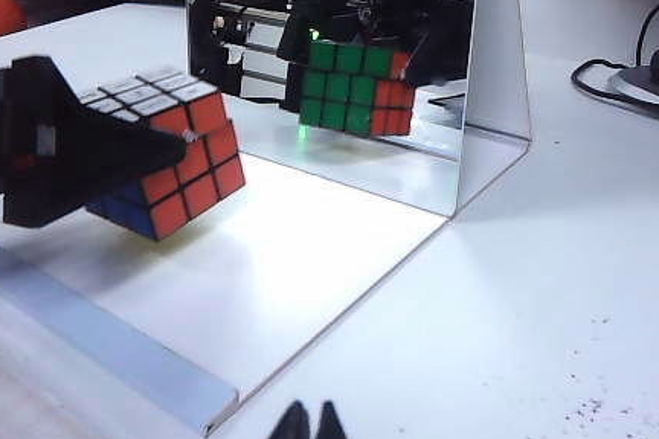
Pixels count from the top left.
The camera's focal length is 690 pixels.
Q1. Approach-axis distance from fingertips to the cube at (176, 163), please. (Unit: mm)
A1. Roughly 181 millimetres

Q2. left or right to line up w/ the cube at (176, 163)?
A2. Left

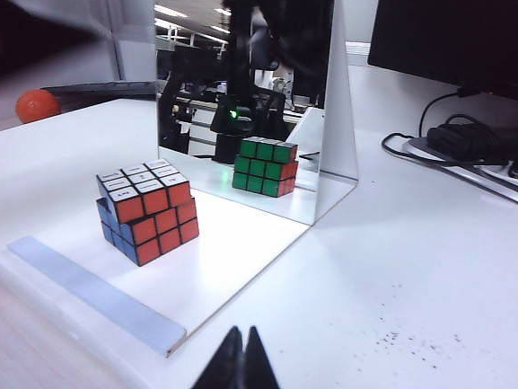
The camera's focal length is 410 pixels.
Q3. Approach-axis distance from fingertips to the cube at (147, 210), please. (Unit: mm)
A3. Roughly 178 millimetres

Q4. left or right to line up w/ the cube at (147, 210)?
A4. Left

